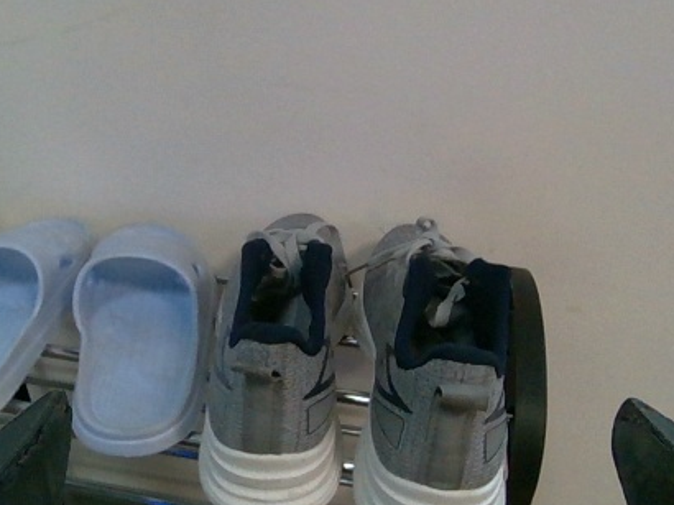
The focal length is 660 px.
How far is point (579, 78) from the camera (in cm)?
46.1
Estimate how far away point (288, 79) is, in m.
0.497
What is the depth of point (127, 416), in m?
0.422
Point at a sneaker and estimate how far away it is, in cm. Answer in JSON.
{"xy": [429, 461], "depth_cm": 33.0}
